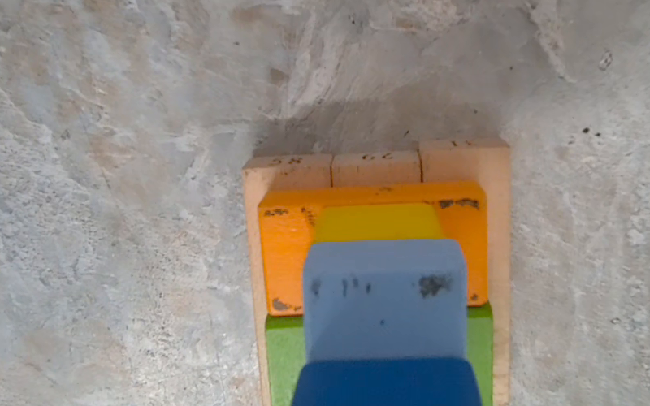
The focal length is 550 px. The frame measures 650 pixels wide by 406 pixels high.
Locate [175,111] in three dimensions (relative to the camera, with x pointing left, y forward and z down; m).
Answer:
(0.043, 0.166, -0.025)

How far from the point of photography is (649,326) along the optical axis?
0.17 m

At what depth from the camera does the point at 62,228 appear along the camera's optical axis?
17.9 centimetres

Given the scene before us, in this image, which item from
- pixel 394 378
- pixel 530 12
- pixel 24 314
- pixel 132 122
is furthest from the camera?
pixel 24 314

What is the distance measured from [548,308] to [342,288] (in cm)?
10.3

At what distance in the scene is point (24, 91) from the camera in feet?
0.55

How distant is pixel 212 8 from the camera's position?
157mm

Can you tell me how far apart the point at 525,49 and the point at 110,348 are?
15.5 cm

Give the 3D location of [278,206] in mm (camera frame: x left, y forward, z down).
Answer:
(11, 141, 1)

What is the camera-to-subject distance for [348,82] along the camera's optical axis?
6.24 inches

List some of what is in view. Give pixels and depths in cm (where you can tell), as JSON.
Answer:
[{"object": "orange block", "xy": [286, 258], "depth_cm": 14.4}, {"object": "yellow block", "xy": [375, 222]}]

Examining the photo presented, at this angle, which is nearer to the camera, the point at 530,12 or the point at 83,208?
the point at 530,12

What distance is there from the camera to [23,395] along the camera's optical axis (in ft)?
0.64

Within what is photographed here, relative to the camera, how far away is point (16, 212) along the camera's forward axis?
0.586ft

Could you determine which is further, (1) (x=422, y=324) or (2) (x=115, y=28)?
(2) (x=115, y=28)

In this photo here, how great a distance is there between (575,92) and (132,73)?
0.425ft

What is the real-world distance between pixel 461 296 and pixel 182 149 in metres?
0.10

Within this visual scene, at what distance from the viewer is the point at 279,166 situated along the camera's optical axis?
15.3 cm
